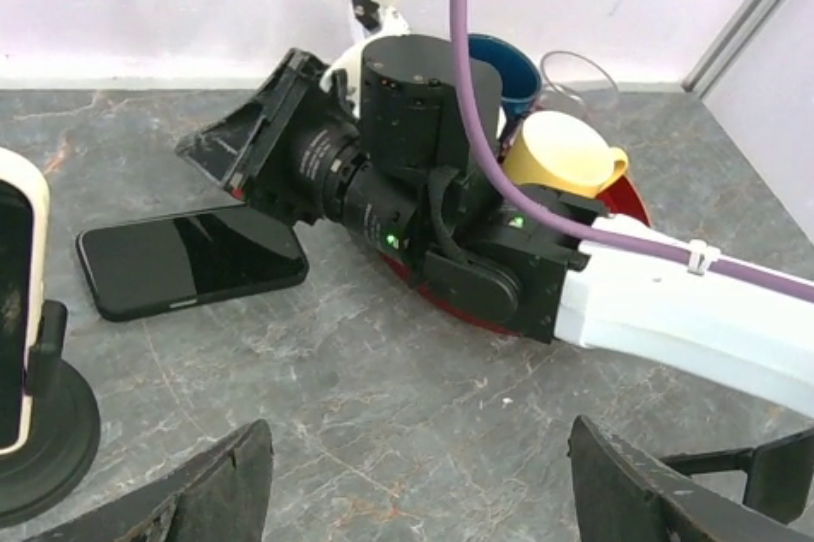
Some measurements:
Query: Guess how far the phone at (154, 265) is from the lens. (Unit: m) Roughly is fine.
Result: The camera is 0.46 m from the phone at (154, 265).
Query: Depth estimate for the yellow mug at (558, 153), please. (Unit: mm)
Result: The yellow mug at (558, 153) sits about 526 mm away.
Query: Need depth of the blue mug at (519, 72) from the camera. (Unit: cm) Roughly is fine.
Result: Depth: 62 cm.
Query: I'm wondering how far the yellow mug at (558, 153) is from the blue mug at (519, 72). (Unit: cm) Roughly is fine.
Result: It comes to 14 cm.
